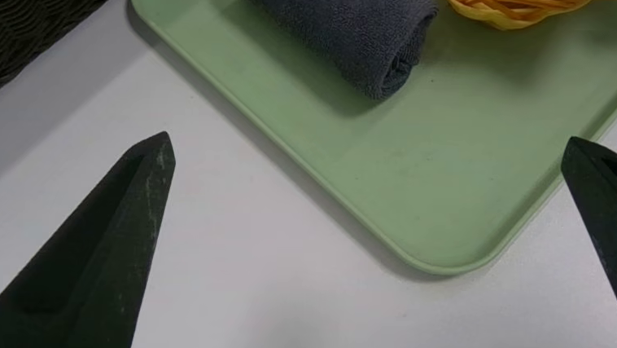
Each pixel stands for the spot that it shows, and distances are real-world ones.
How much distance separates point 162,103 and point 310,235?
0.117 meters

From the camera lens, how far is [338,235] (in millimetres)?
267

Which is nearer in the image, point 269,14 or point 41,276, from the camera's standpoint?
point 41,276

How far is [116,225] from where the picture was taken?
0.300 feet

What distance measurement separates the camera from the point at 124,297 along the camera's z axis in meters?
0.093

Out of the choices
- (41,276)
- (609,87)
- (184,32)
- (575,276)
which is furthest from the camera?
(184,32)

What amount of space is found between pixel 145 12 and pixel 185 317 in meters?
0.180

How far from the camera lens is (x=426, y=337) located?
246 millimetres

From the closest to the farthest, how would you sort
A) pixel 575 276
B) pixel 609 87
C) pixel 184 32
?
pixel 575 276, pixel 609 87, pixel 184 32

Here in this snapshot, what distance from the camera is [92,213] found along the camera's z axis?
3.70 inches

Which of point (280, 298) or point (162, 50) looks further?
point (162, 50)

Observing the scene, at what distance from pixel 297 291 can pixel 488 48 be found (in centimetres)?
17.2

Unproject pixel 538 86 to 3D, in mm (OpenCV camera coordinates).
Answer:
(127, -48, 283)

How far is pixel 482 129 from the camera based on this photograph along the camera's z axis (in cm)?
27.8

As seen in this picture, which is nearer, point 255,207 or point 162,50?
point 255,207

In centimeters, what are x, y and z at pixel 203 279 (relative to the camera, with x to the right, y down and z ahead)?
(-5.3, 5.3, 26.6)

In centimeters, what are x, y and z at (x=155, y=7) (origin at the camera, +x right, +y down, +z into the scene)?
(-9.3, -10.2, 32.3)

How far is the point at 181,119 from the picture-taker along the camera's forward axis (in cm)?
29.9

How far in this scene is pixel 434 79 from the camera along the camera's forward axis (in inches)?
11.43

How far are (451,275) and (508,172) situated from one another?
6.3cm

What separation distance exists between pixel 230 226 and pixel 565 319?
0.170m

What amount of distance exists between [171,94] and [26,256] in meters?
0.115

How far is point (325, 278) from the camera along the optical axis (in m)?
0.261
